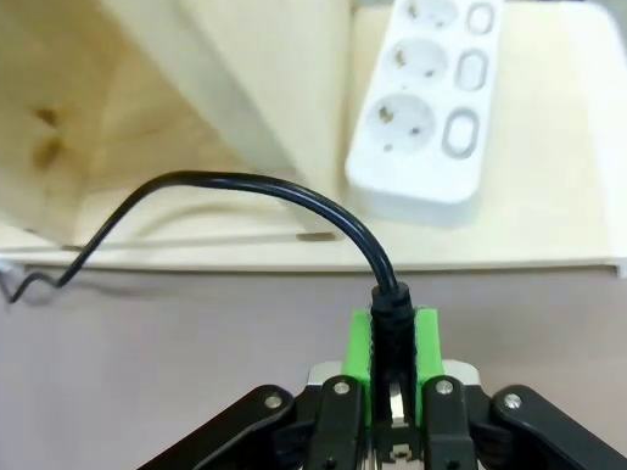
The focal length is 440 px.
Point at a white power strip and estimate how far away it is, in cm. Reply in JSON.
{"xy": [415, 158], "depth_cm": 22.1}
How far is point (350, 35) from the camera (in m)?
0.299
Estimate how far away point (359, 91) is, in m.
0.287
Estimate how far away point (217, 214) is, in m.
0.254
